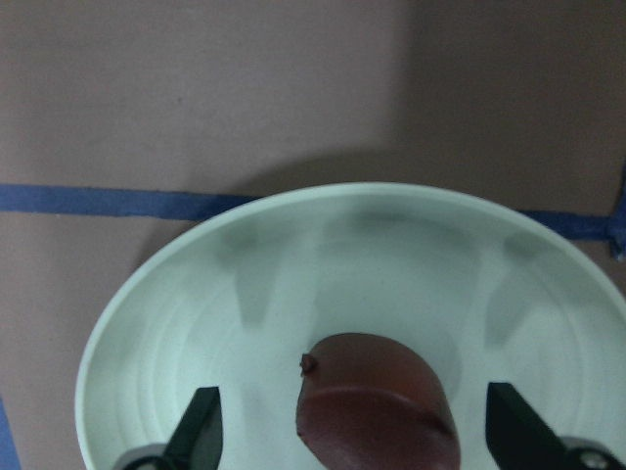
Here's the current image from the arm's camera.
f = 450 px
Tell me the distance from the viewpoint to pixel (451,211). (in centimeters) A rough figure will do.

13 centimeters

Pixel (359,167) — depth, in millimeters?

150 millimeters

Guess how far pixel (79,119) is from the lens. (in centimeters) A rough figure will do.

15 centimeters

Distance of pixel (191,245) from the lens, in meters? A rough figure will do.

0.13 meters

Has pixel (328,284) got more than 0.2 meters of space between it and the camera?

nope

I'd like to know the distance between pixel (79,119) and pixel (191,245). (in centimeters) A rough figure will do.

6 centimeters

